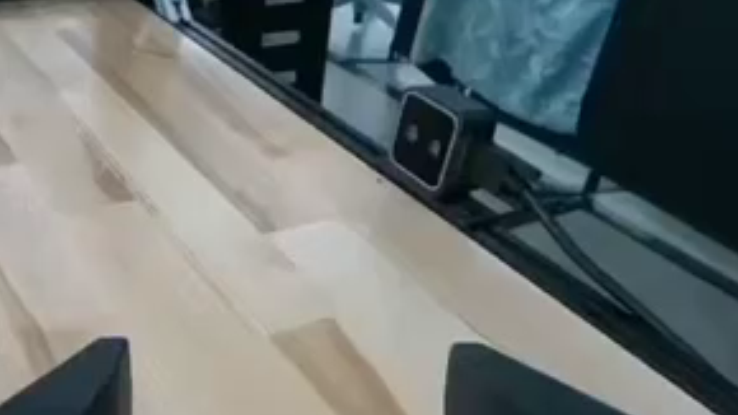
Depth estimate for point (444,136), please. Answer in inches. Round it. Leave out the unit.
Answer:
18
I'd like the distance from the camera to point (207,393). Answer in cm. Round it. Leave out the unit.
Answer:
33
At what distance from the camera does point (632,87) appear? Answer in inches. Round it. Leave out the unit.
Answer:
88
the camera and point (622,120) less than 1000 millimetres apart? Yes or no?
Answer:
No
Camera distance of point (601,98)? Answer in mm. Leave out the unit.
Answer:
2330
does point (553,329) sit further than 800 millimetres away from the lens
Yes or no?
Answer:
No
